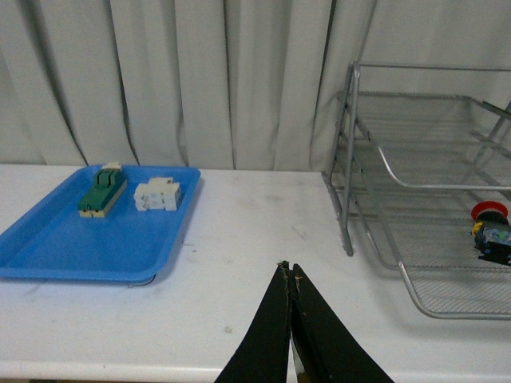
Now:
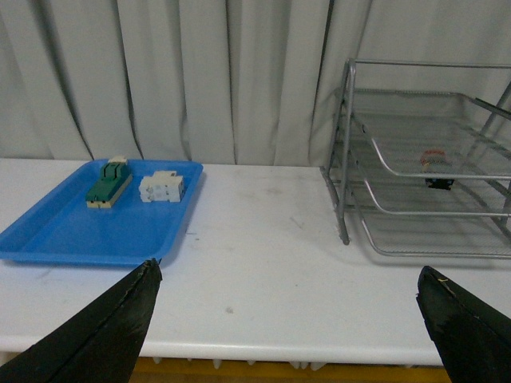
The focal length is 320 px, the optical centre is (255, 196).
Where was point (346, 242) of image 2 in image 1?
[350, 254]
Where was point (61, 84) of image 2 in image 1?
[52, 87]
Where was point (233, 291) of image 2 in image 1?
[232, 308]
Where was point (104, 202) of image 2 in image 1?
[97, 211]
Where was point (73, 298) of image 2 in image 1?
[63, 317]
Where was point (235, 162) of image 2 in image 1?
[234, 167]
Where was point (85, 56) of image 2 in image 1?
[76, 58]
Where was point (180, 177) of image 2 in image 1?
[177, 184]
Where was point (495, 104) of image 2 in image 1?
[504, 108]
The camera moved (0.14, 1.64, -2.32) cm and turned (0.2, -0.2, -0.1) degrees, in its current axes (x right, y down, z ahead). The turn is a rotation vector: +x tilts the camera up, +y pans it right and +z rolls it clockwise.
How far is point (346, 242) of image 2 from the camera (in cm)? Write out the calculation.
Match in image 1: (350, 254)
Lens distortion: small
With the camera's turn undone = (350, 254) rotated by (-0.2, 0.2, 0.1) degrees = (351, 255)
Shift in y = 255 − 242 = 13 px
Pixels from centre = 255 − 196 = 59 px
Depth = (focal length × move down − pixels from centre × move ahead) ÷ shift = (320 × 1.64 − 59 × (-2.32)) ÷ 13 = (524.8 − (-136.88)) ÷ 13 = 661.68 ÷ 13 = 50.9 cm
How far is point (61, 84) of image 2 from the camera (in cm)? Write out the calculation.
Match in image 1: (52, 87)
Lens distortion: small
With the camera's turn undone = (52, 87) rotated by (-0.2, 0.2, 0.1) degrees = (54, 88)
Shift in x = 54 − 61 = -7 px, too small to triangulate
Depth ≈ 64.9 cm
